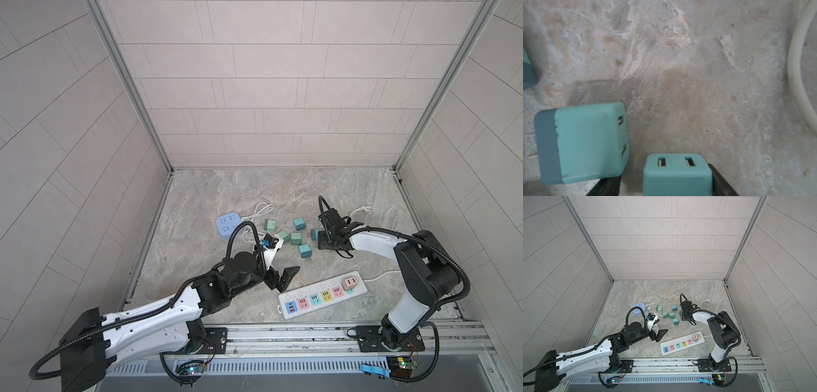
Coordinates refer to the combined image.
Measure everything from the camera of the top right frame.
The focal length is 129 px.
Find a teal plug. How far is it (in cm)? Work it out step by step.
Position in the image: (677, 180)
Opposite edges: (642, 179), (712, 179)
Span in pixels = 712 − 642 = 70 px
Actual span ≈ 4.0 cm
Depth = focal length × actual span ÷ span in pixels = 129 × 4.0 ÷ 70 = 7.4 cm
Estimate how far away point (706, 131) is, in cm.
9.6
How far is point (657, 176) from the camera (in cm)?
7.3
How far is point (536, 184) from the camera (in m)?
0.101
